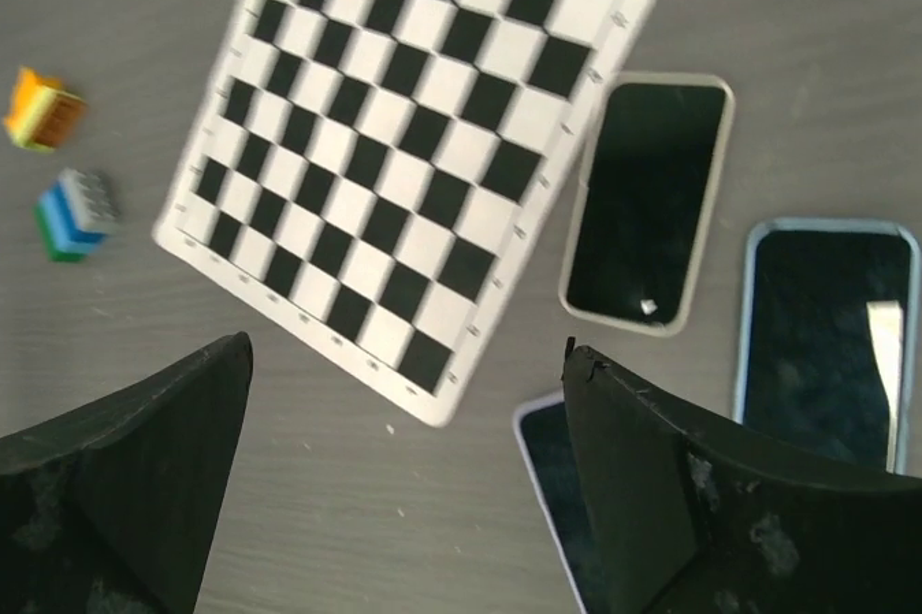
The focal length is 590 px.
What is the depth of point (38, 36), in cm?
66.6
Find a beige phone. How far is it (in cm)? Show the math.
Pixel: (646, 201)
Edge pixels: (616, 327), (672, 73)
Apparent span = sqrt((672 - 616)**2 + (327 - 73)**2) = 260 px
Actual span ~ 15.7 cm
Depth = focal length * actual span / apparent span = 590 * 15.7 / 260 = 35.6 cm
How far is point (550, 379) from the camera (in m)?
0.391
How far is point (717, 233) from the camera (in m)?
0.346
